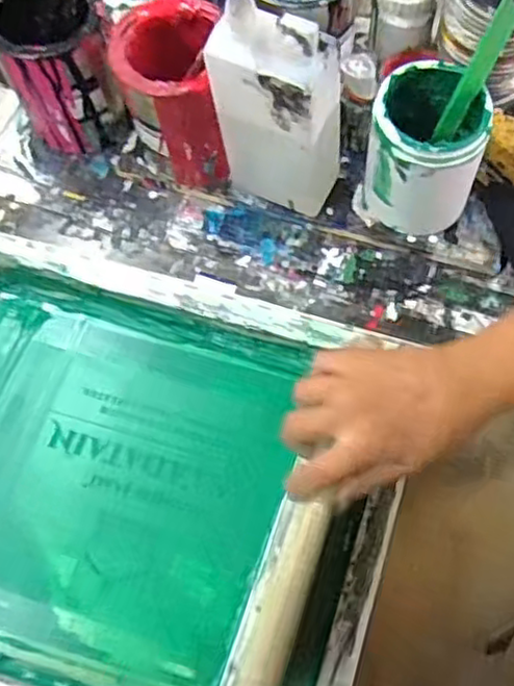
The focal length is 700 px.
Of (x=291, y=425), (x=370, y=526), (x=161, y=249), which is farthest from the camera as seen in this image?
(x=161, y=249)

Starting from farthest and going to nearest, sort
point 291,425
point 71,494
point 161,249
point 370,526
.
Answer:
point 161,249
point 71,494
point 370,526
point 291,425

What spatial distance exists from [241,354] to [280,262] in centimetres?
10.5

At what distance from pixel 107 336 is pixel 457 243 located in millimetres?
344

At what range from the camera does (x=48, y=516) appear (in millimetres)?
631

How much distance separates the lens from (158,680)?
0.570m

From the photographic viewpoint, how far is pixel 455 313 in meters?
0.657

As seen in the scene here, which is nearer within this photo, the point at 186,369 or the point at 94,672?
the point at 94,672

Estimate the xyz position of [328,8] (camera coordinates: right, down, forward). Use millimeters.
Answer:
(69, -316, 632)

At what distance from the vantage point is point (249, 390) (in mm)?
643

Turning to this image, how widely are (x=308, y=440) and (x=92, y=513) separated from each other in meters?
0.228

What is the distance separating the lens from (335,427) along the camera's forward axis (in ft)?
1.595

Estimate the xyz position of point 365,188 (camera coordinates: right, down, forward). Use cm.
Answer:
(11.0, -15.5, 67.6)

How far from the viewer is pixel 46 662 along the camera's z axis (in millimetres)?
584

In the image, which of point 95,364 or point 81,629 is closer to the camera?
point 81,629

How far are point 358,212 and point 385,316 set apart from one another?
10.9cm

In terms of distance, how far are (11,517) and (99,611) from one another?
109 mm

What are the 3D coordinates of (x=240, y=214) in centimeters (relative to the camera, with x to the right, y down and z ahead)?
(-1.3, -13.3, 71.2)

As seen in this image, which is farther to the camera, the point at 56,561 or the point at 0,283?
the point at 0,283

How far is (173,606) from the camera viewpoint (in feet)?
1.944

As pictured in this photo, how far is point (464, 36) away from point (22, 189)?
0.473m

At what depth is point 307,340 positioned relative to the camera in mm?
623

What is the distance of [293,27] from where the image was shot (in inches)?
19.27
